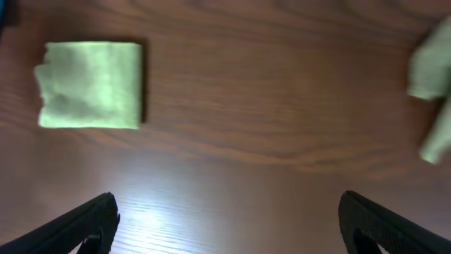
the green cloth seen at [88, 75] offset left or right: 22 cm left
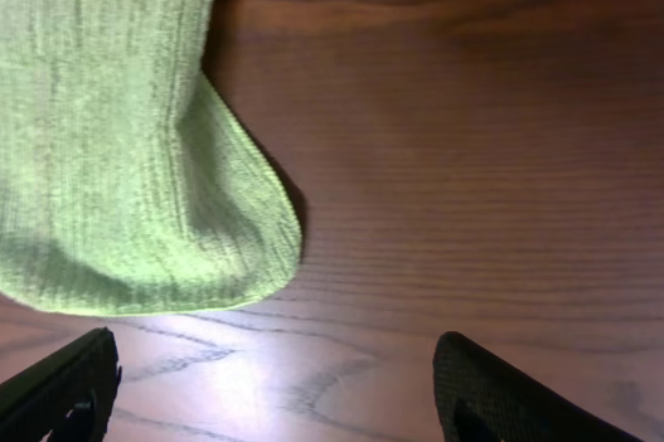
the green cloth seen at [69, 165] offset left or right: 12 cm left
